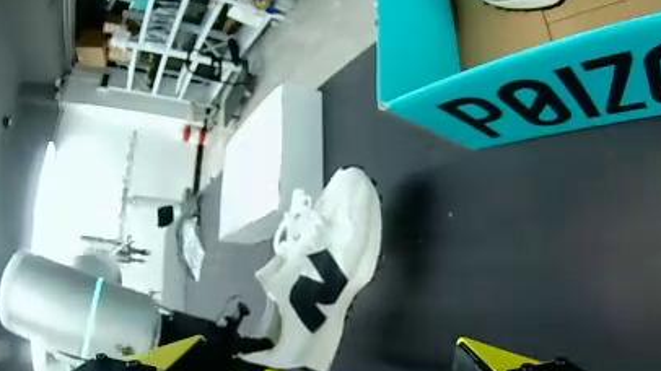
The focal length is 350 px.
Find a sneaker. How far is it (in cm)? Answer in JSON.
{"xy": [328, 238], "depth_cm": 42.4}
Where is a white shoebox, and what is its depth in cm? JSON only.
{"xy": [274, 155], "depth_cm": 66.2}
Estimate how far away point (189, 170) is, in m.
4.698
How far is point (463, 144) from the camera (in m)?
0.380
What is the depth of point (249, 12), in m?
3.050
